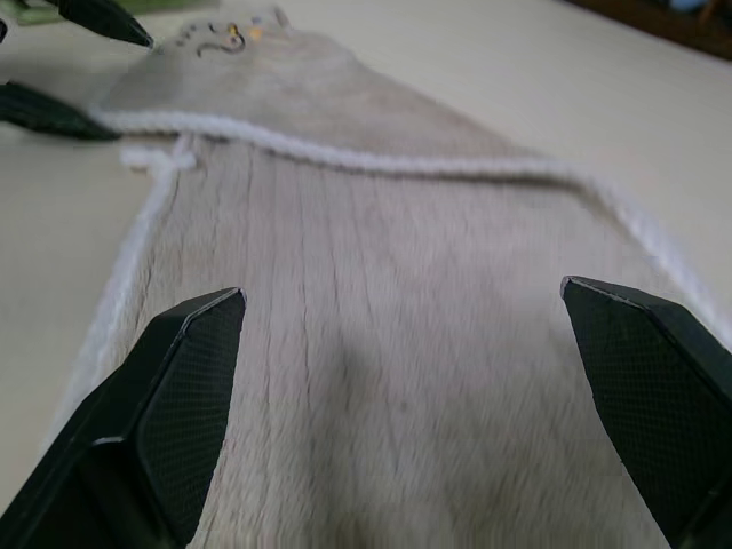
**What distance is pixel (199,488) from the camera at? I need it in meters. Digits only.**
0.072

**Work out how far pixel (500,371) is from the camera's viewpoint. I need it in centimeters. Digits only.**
14.0

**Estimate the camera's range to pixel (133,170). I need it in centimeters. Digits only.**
22.2

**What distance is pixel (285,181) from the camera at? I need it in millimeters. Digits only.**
217

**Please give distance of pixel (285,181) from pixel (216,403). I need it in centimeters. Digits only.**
15.1

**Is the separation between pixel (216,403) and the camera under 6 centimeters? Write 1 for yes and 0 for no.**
0

